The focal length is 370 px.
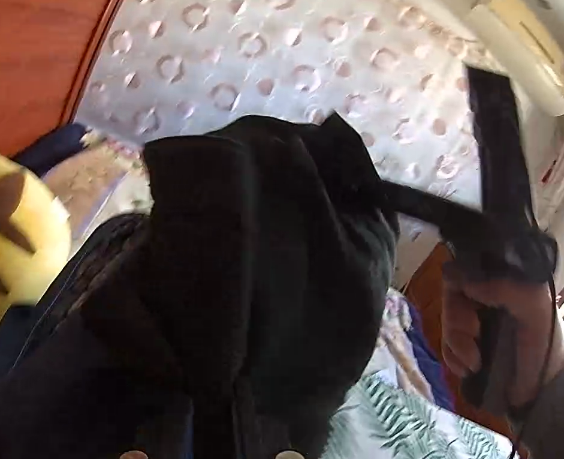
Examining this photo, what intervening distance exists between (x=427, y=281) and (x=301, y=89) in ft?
4.280

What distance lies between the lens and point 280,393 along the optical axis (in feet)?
0.456

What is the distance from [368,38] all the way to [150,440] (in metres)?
1.969

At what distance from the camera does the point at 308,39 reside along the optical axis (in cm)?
166.9

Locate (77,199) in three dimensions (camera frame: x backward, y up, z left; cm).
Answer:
(-68.5, 7.7, 41.5)

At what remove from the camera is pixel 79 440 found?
102 mm

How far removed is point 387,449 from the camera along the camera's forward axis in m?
0.301

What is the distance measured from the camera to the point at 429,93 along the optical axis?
5.902 feet

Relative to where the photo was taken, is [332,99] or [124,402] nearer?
[124,402]

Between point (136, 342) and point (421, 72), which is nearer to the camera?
point (136, 342)

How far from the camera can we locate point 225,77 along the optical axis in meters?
1.715

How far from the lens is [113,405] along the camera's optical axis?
114 millimetres

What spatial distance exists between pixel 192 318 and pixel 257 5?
1.845 m

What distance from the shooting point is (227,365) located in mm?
118

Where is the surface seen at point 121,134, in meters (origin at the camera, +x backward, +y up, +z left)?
(-1.784, 0.530, 0.806)

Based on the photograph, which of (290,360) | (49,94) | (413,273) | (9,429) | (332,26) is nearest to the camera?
(9,429)

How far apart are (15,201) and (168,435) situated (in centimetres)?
34.3
